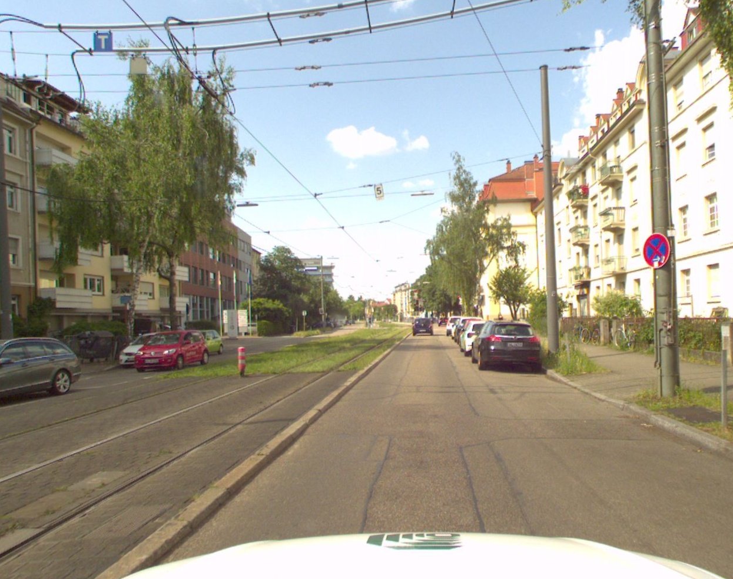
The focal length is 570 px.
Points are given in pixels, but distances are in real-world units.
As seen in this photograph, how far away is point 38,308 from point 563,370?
32397mm

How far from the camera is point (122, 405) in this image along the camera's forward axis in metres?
11.2

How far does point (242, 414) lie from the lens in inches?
367

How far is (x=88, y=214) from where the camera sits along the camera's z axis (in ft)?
85.6

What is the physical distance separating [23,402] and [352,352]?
13.1m

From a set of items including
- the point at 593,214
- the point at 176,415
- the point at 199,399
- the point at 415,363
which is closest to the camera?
the point at 176,415

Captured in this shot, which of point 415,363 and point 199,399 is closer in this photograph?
point 199,399

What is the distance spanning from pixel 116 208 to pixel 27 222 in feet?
39.0

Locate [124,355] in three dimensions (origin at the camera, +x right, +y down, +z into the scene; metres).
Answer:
(-10.28, 2.83, 25.23)

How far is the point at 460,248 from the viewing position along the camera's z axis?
44241mm

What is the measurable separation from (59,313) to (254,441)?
36.4m

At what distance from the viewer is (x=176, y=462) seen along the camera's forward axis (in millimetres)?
6416

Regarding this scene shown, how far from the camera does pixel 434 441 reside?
7001 mm

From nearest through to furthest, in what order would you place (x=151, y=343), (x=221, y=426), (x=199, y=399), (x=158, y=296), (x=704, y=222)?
(x=221, y=426) → (x=199, y=399) → (x=151, y=343) → (x=704, y=222) → (x=158, y=296)

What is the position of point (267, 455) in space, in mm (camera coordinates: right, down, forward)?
(-1077, 1811, 6310)

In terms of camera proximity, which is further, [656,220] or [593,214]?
[593,214]

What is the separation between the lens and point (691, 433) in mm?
6825

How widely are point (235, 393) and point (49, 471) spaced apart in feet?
19.1

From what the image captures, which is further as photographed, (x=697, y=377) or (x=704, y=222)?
(x=704, y=222)

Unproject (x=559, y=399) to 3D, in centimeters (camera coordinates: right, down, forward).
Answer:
(369, 206, 1050)

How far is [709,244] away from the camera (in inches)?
1017

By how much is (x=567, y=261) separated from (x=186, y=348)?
136 ft

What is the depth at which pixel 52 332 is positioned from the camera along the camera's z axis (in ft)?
114
